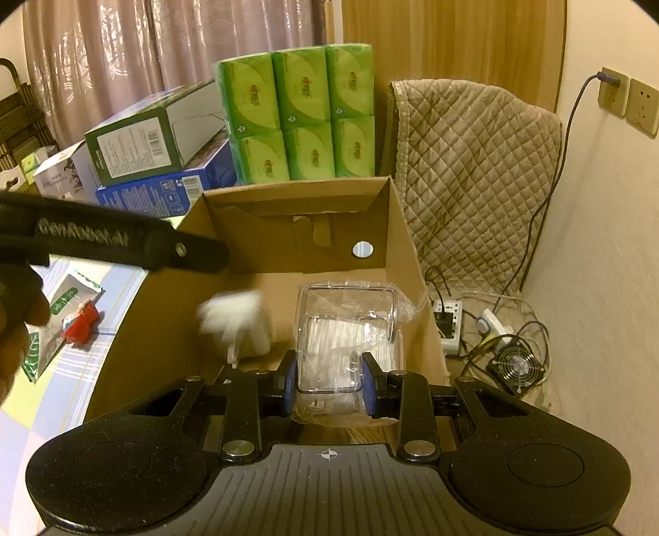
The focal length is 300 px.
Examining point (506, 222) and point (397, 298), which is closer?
point (397, 298)

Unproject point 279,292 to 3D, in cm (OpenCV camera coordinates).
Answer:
(-6.0, 0.8, 38.3)

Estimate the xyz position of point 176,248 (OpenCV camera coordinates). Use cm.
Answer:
(-6.8, -1.7, 12.8)

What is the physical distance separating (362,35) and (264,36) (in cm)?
91.9

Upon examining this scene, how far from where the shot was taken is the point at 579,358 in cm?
50.7

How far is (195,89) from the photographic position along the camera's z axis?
1.542 feet

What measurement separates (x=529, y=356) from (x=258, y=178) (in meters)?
0.68

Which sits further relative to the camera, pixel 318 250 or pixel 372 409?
pixel 318 250

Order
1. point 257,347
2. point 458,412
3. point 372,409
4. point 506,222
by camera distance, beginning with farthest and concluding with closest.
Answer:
point 506,222 → point 257,347 → point 372,409 → point 458,412

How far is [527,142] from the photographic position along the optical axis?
516 mm

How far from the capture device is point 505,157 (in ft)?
1.80

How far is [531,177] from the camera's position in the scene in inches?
22.14

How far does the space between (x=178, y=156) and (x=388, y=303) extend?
1.547 feet

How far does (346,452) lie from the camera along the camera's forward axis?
0.187 feet

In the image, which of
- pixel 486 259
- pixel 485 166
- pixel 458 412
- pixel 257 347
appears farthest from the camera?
pixel 486 259

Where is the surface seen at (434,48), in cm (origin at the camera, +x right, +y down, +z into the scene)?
(21.1, -47.0, 45.1)

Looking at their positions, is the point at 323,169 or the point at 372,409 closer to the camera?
the point at 372,409

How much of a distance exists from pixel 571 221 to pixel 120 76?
195.8cm

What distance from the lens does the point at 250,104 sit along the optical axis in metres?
0.41

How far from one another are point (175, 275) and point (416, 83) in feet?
1.73

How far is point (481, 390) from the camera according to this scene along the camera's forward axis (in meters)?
0.08

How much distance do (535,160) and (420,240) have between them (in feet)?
1.12

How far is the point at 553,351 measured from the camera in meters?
0.61
